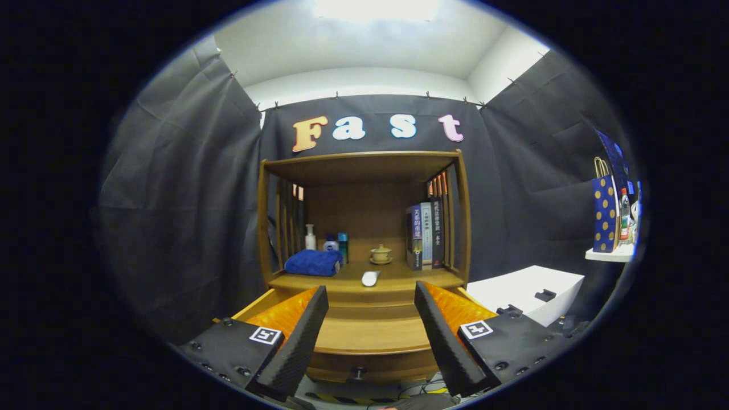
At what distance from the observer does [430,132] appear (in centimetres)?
131.3

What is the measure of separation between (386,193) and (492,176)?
1035 mm

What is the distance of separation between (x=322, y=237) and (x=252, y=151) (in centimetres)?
118.8

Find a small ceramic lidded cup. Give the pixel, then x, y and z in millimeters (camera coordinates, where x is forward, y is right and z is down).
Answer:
(380,254), at (683, 45, 183)

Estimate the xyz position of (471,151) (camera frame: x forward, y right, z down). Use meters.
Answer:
(1.265, 0.826, -0.565)

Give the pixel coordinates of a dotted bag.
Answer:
[605, 214]

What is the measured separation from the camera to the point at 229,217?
37.67 inches

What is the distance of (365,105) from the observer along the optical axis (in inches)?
55.51

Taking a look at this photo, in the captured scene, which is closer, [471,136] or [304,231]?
[304,231]

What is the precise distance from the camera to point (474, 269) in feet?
3.738

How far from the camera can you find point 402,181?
75.8 centimetres

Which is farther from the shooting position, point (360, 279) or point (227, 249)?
point (227, 249)

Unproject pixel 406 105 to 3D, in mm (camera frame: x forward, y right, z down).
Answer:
(1381, 341, -1099)

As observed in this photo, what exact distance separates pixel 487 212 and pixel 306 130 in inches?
65.07

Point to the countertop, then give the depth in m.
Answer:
(399, 278), 0.513 m

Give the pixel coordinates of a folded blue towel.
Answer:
(314,262)

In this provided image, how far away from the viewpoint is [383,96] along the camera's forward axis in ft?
4.656

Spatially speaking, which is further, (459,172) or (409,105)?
(409,105)

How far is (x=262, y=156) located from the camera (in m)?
1.357

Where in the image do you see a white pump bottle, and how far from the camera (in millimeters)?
(310, 237), 748 millimeters

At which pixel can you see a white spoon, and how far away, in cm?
(369, 278), 47.7 cm

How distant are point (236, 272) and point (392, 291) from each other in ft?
3.498

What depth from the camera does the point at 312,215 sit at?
789 millimetres
